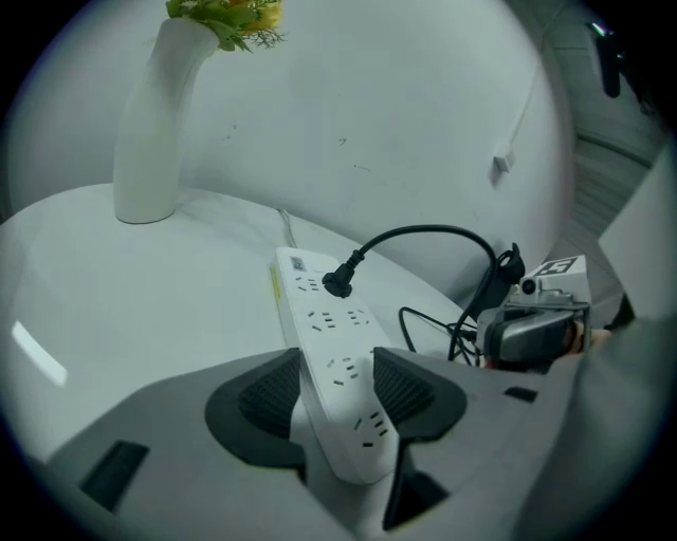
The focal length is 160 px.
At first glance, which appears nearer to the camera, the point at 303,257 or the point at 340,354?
the point at 340,354

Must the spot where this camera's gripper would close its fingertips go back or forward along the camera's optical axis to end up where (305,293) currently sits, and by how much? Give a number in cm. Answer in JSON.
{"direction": "forward", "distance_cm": 3.5}

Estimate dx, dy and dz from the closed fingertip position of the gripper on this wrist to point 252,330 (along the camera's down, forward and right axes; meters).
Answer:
(-0.002, 0.014, -0.082)

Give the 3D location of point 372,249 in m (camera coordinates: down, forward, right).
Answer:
(-0.068, 0.519, 0.115)

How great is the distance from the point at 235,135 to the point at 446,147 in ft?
1.870

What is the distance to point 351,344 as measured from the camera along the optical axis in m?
0.130

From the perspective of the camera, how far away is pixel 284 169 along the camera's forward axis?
333 millimetres

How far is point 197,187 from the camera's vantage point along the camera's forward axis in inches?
11.71

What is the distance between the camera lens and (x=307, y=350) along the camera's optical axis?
0.109 metres

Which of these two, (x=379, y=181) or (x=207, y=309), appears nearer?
(x=207, y=309)

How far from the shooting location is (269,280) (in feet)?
0.585

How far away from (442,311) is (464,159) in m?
0.496

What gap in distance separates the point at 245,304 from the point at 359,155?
40.6cm

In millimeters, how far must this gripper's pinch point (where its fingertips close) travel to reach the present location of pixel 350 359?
18

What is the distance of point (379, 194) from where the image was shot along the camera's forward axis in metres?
0.416

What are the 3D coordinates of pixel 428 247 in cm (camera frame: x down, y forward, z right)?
(-8.8, 56.6, 35.1)

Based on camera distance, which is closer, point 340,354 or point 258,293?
point 340,354

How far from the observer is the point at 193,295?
0.375 ft

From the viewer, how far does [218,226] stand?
203 millimetres

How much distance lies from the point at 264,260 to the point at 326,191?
273 mm

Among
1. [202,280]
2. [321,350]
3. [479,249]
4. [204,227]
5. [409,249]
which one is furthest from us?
[479,249]

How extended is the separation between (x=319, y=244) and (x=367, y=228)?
0.207m

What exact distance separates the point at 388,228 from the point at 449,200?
9.81 inches

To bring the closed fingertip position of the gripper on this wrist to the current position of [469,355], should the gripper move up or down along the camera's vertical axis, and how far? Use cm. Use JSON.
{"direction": "down", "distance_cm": 13.4}

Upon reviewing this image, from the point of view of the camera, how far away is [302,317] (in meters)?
0.123

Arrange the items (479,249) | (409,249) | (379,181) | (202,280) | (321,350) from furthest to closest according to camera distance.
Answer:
(479,249) > (409,249) > (379,181) > (202,280) > (321,350)

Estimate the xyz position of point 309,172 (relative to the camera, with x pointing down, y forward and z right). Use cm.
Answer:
(-23.8, 35.0, -6.9)
